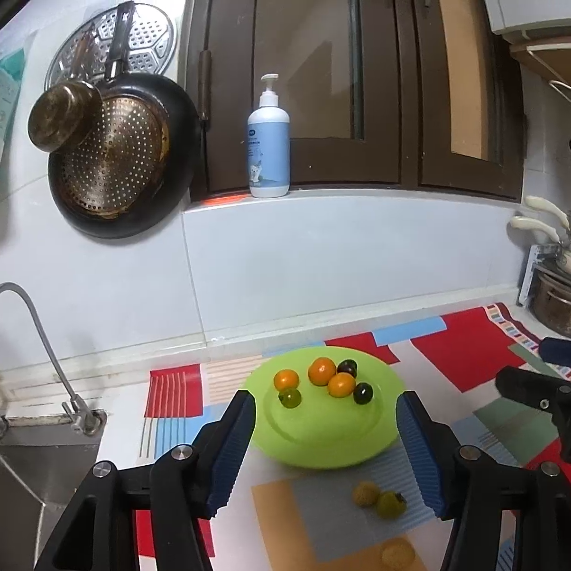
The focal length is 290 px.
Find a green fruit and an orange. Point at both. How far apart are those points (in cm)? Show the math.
Green fruit: pixel (391, 504), depth ~ 22.4 cm
Orange: pixel (322, 369), depth ~ 38.5 cm
Gap in the image plane ~ 12.2 cm
Depth gap = 38.5 - 22.4 = 16.1 cm
Distance = sqrt(gap in the image plane**2 + depth gap**2) = sqrt(12.2**2 + 16.1**2) = 20.2 cm
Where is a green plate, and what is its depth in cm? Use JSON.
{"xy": [325, 433], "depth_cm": 32.6}
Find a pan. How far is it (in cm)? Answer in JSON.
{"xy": [130, 172], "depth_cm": 24.8}
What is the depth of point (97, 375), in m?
0.368
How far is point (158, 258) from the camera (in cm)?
34.7
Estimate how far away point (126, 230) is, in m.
0.298
